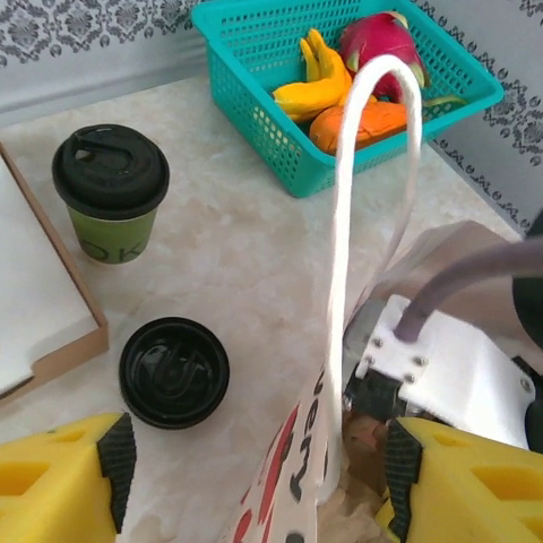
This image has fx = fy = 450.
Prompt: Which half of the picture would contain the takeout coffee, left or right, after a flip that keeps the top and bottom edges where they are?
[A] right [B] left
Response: A

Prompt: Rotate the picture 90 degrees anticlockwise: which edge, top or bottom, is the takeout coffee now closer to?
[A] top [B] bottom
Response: B

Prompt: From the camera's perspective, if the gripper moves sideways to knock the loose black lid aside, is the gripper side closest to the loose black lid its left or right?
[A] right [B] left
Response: B

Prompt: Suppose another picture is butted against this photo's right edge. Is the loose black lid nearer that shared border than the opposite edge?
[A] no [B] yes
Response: A

